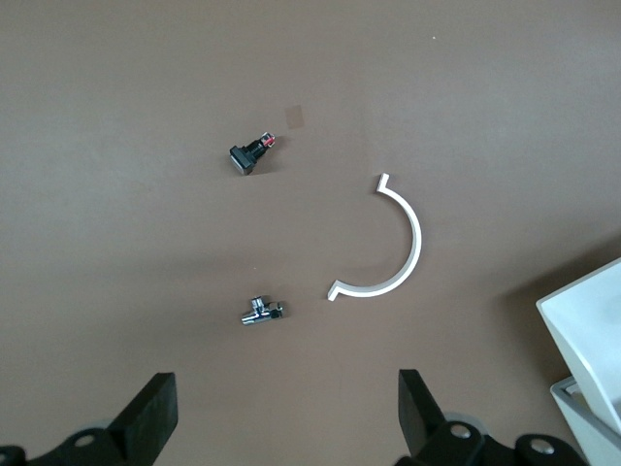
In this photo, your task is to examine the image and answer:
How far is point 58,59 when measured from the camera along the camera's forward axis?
518 mm

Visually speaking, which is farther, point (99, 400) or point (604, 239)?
point (99, 400)

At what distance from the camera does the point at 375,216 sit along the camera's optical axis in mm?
537

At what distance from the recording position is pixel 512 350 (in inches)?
22.22

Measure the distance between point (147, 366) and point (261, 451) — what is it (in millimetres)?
229

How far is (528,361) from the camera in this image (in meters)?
0.567

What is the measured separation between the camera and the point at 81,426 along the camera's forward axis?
1.971 ft

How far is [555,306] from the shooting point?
18.55 inches

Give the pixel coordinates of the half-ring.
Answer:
(416, 237)

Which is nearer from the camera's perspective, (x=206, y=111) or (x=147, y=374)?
(x=206, y=111)

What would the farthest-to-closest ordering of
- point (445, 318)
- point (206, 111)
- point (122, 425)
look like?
point (445, 318) → point (206, 111) → point (122, 425)

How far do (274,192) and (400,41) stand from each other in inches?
10.45

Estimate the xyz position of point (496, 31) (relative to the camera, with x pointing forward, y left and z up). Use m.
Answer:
(0.494, -0.242, 0.273)

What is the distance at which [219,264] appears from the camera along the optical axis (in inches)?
21.88

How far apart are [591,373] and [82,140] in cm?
73.0

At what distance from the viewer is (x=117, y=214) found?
54.9cm

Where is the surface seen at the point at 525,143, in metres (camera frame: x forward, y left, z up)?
(0.515, -0.292, 0.130)

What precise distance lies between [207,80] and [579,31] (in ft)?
1.640
